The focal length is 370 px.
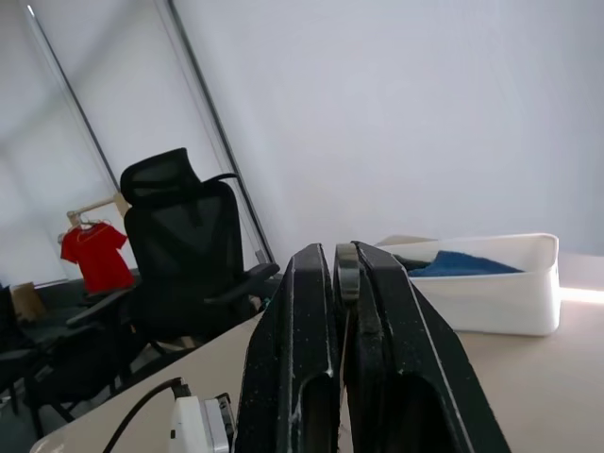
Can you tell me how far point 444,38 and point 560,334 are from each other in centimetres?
68.3

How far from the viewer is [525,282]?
38.9 cm

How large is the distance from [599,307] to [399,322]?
498mm

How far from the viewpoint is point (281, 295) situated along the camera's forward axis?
76 millimetres

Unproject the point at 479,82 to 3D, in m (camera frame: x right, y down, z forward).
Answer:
(0.400, -0.313, 0.806)

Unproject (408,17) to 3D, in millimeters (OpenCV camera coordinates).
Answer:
(257, -481, 852)

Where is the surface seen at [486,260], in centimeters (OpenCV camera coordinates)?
(23.5, 4.4, 45.9)

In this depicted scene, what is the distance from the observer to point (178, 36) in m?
1.34

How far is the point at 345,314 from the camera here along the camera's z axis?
0.07 metres

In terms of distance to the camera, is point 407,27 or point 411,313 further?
point 407,27

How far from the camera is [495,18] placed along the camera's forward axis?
0.76m

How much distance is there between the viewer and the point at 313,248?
3.62 inches

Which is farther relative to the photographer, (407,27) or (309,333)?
(407,27)

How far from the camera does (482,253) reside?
488 millimetres

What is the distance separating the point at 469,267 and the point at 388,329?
45.0cm

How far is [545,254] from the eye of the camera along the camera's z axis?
42.7 centimetres

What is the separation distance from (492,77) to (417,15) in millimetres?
221

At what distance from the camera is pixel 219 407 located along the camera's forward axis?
24.3cm

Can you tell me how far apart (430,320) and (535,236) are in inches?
18.44

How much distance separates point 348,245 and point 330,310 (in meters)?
0.02
